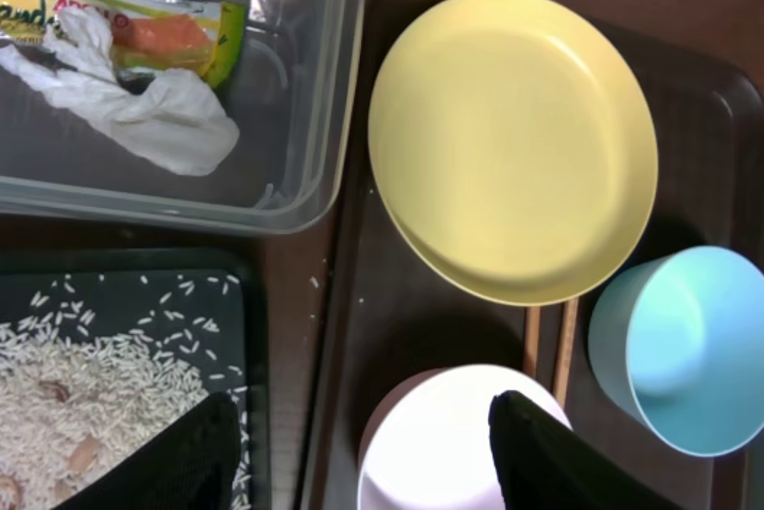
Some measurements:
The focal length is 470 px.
**Question:** Along the approach vector, what's the offset from the TCP to the blue bowl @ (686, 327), in centimeters? No need to be exact.
**Answer:** Roughly 19 cm ahead of the tips.

**Question:** Horizontal and vertical move so the jaws point at the yellow plate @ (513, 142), in centimeters? No need to be exact.
**Answer:** 9 cm right and 1 cm up.

**Question:** Left or right: where is the blue bowl relative to the jaws?
**Answer:** Pretty sure it's right.

